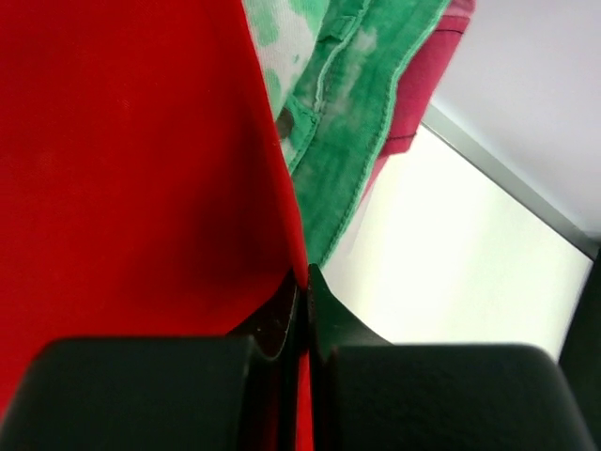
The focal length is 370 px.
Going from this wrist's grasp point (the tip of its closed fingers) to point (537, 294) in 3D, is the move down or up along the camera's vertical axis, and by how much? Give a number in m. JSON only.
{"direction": "down", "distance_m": 0.060}

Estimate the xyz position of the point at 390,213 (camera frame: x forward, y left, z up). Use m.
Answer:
(0.338, -0.077, 0.012)

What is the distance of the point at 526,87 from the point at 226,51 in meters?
0.274

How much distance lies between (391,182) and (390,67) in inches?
7.39

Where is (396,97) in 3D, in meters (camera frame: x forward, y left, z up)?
(0.168, -0.042, 0.059)

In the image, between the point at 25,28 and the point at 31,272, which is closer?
the point at 25,28

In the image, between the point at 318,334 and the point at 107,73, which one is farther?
the point at 107,73

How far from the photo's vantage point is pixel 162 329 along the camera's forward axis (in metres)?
0.148

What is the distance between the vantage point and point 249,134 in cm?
13.9

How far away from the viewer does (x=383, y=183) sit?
334 millimetres

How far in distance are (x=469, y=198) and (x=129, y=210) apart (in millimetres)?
338

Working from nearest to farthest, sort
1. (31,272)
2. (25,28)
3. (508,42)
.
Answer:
(25,28), (31,272), (508,42)

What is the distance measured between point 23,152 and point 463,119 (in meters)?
0.361

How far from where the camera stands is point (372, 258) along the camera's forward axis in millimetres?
331

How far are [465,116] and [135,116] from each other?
0.328 m

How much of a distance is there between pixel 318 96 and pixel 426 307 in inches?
10.02

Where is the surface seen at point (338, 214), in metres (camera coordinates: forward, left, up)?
(0.173, -0.015, 0.006)

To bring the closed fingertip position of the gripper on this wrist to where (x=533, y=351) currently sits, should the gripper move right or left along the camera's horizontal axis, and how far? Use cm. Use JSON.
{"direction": "right", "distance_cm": 2.3}

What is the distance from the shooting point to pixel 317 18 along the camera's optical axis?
11.8 centimetres

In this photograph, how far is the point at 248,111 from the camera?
0.443ft

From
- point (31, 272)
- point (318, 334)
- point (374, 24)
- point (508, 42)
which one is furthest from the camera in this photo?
point (508, 42)

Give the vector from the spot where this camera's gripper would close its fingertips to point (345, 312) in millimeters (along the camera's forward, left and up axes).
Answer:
(-54, -12, -3)

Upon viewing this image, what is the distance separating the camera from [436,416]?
3.0cm

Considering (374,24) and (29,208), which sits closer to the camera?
(29,208)

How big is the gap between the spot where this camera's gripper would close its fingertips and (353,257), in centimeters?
17.9

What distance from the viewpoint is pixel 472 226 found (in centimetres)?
38.1

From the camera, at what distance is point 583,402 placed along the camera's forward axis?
430 mm
